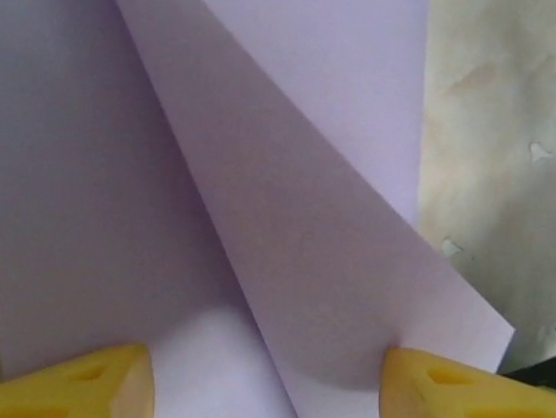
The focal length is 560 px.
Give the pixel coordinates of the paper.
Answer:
(243,109)

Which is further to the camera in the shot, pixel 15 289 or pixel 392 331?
pixel 392 331

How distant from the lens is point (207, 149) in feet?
0.286

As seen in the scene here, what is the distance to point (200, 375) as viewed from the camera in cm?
10.8

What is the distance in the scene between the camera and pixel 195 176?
0.089 m

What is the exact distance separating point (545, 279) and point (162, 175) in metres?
0.165

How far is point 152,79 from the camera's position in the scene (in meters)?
0.082

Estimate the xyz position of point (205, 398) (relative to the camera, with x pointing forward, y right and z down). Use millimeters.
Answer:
(110, -14, 36)

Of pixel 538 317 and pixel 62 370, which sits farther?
pixel 538 317

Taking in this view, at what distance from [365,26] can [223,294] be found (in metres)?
0.063

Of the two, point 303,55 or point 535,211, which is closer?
point 303,55

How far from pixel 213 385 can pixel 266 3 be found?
7.3cm

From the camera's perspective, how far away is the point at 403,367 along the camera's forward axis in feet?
0.280

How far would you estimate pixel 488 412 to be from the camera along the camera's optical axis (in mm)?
74

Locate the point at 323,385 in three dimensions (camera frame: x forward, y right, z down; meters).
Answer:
(0.110, 0.009, 0.034)

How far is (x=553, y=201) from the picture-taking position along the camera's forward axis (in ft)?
0.652

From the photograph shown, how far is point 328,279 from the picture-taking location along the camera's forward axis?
0.098 meters

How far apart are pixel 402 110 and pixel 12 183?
8.8 cm
